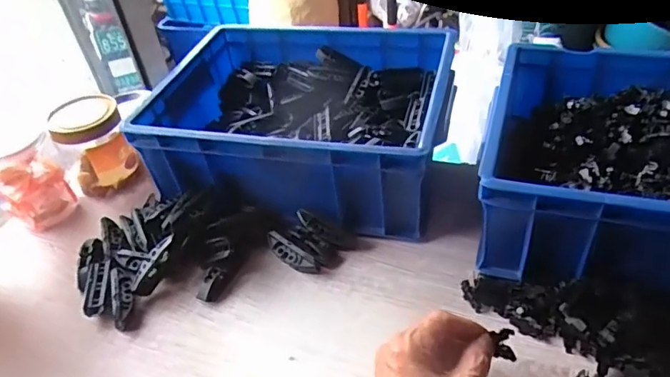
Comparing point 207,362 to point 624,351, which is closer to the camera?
point 624,351

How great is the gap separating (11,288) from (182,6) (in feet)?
6.288

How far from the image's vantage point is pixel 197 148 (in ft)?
1.810

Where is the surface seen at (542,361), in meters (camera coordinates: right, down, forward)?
(0.178, 0.149, 0.447)

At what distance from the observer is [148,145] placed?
57.5 cm

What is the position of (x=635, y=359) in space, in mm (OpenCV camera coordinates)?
(247, 140, 427)

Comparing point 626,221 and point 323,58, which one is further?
point 323,58

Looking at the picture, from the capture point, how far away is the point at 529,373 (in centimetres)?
43.9

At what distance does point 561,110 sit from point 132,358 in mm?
504

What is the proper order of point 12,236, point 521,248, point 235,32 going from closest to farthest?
point 521,248 → point 12,236 → point 235,32

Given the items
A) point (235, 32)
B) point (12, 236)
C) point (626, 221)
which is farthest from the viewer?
point (235, 32)

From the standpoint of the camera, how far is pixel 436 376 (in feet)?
1.202

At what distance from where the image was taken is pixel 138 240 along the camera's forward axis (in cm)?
57.3

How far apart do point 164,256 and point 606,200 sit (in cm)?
41.9

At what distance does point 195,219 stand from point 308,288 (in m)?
0.143

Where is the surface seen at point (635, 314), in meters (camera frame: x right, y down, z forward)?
(0.258, 0.108, 0.448)

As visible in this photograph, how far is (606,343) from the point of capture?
0.434 meters

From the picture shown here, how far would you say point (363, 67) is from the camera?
695 mm

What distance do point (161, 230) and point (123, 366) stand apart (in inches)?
5.76

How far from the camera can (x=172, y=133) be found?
21.76 inches

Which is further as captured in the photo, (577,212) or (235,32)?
(235,32)

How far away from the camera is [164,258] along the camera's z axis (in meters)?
0.544

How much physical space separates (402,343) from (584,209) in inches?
7.42
